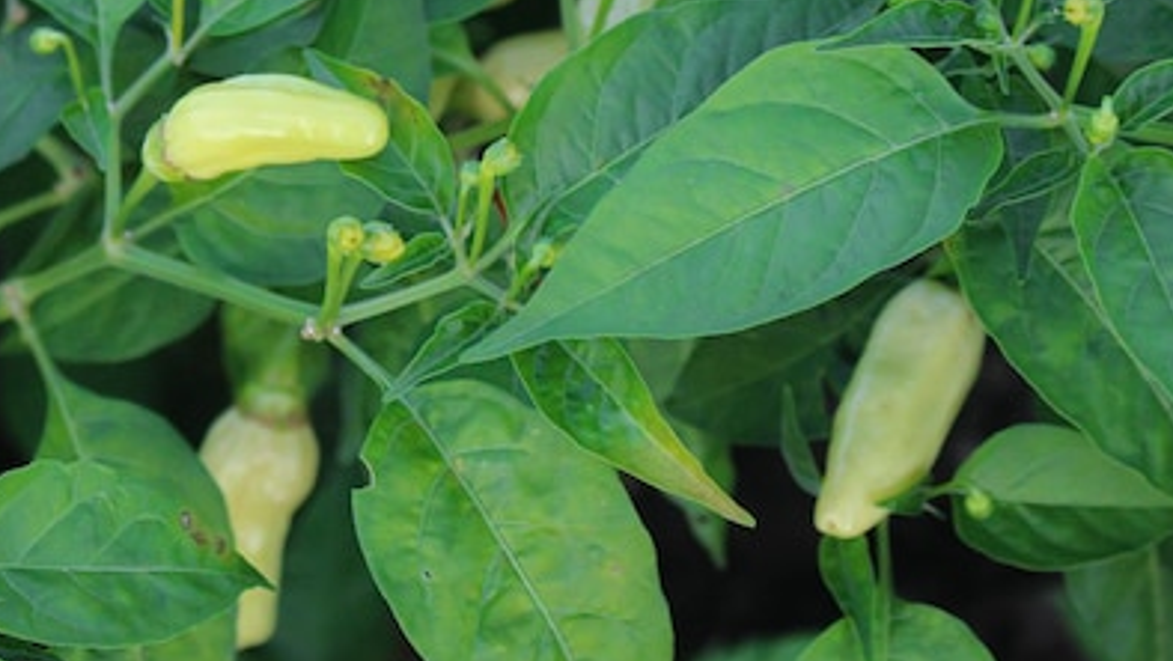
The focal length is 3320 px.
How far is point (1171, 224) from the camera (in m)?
0.509
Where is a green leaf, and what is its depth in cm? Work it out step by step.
Position in the image: (766, 200)
Endpoints: (474, 349), (969, 105)
Size in the image = √((969 - 474)² + (349 - 105)²) = 552 px
Real size ≈ 8.3 cm
Depth = focal length · real size / size in the image = 3320 · 8.3 / 552 = 49.9 cm
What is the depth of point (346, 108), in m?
0.533
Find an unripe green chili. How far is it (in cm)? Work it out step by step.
Position in the image: (897, 403)
Endpoints: (838, 534), (951, 290)
Size in the image = √((951 - 838)² + (534 - 290)²) = 269 px
Real size ≈ 4.8 cm
Depth = focal length · real size / size in the image = 3320 · 4.8 / 269 = 59.2 cm
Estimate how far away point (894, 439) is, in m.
0.586
